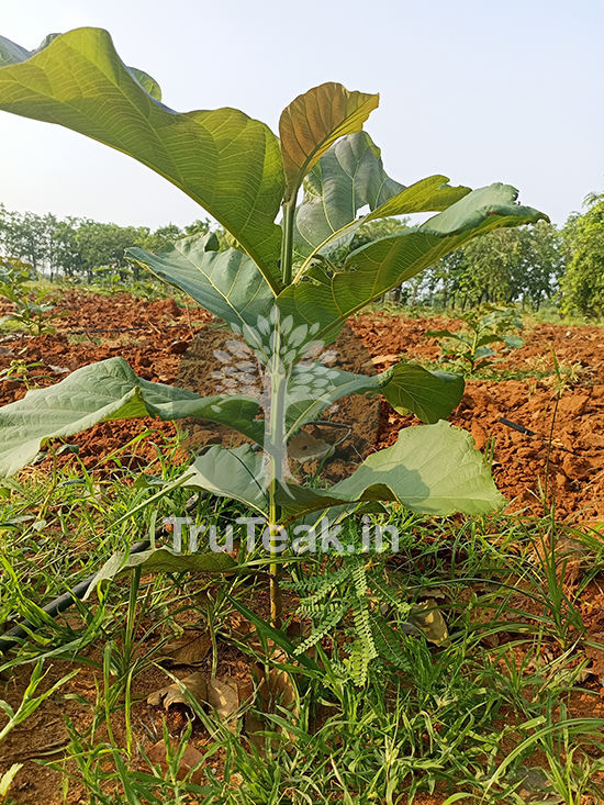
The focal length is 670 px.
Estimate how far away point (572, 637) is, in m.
1.103
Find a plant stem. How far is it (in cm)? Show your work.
Location: (288, 242)
Edge pixels: (286, 286), (291, 199)
Span in pixels = √((291 - 286)² + (286 - 199)²) = 87 px
Physical span ≈ 12.4 cm
Distance from the camera = focal length · physical span / span in pixels = 670 · 12.4 / 87 = 95.5 cm
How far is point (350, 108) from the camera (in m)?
0.809
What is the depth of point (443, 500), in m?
0.891
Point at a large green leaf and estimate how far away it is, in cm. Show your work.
Location: (400, 257)
Edge pixels: (283, 314), (516, 196)
Span in pixels = √((516 - 283)² + (314 - 196)²) = 261 px
Physical span ≈ 33.3 cm
Distance from the camera = focal length · physical span / span in pixels = 670 · 33.3 / 261 = 85.5 cm
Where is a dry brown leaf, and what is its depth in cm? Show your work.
Location: (177, 693)
Edge pixels: (147, 701), (207, 684)
Span in pixels = √((207 - 147)² + (701 - 684)²) = 62 px
Physical span ≈ 9.2 cm
Distance from the camera = focal length · physical span / span in pixels = 670 · 9.2 / 62 = 99.4 cm
